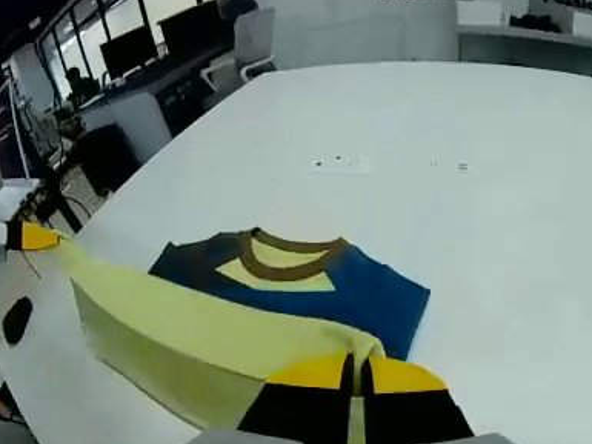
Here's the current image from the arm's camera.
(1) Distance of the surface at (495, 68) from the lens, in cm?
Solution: about 72.4 cm
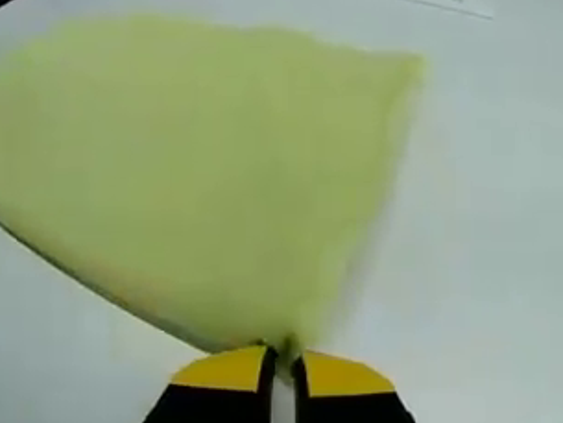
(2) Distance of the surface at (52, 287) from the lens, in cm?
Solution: about 14.9 cm
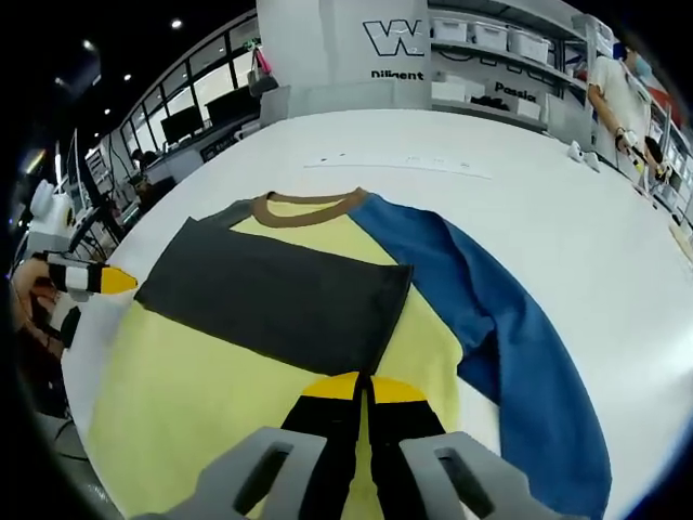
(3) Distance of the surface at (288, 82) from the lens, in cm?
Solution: about 169.2 cm
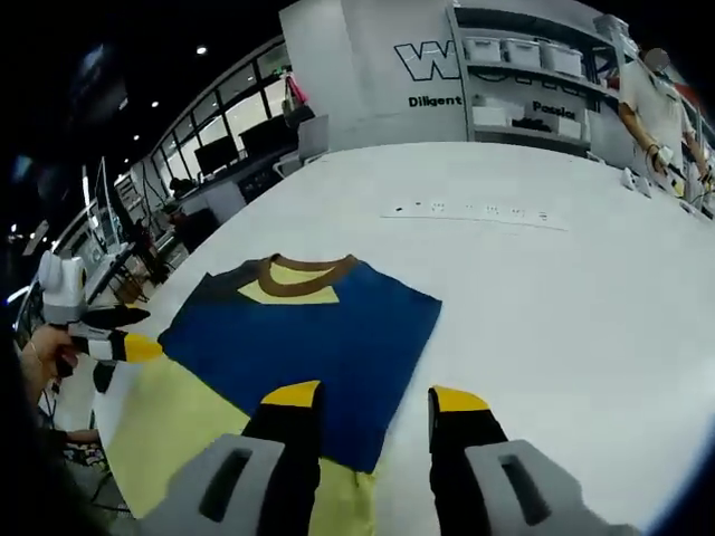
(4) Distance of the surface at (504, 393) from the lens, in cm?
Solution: about 13.2 cm
